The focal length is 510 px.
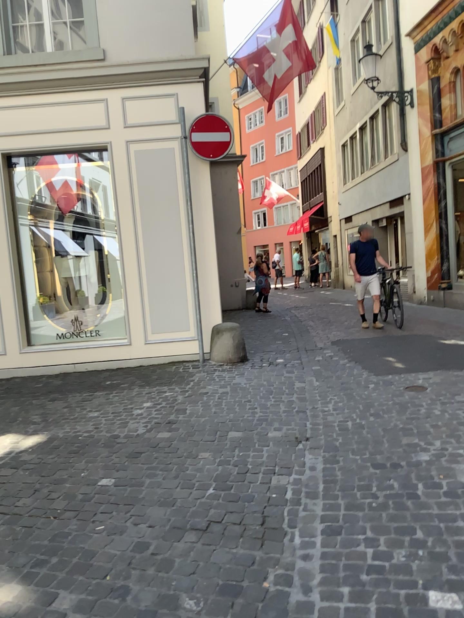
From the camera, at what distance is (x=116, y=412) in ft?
14.6

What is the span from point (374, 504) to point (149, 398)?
264 centimetres

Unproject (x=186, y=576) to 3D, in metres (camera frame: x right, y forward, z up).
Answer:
(-0.20, 2.19, -1.16)

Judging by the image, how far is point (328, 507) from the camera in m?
2.69

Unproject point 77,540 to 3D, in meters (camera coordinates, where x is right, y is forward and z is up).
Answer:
(-0.76, 2.51, -1.15)

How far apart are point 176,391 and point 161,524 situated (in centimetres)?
239

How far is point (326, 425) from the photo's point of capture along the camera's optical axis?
390cm

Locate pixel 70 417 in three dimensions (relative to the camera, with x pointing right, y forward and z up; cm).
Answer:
(-141, 443, -96)

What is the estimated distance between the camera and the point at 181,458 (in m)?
3.43

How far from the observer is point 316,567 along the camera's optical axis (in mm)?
2199

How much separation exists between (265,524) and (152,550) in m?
0.57

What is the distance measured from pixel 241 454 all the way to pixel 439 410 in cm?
158

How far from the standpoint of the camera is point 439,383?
4504 mm

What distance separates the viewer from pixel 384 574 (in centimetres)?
211

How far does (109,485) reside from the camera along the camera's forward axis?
3.10m

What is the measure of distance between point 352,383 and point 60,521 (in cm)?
303

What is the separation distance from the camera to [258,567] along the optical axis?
87.8 inches
